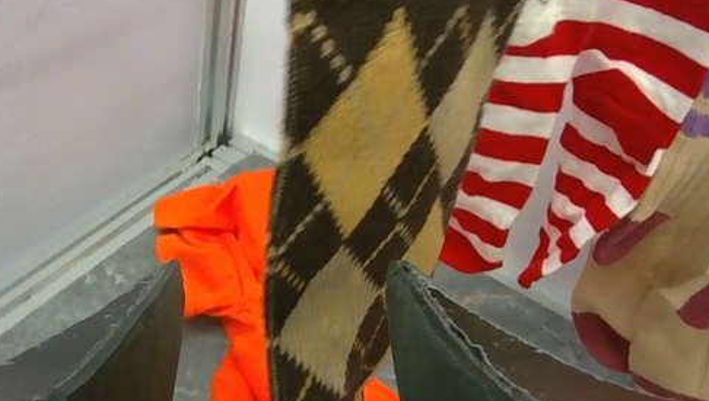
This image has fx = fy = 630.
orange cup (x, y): not in the image
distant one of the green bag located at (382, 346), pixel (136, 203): not in the image
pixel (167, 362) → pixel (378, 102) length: 0.067 metres
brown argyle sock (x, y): (362, 185)
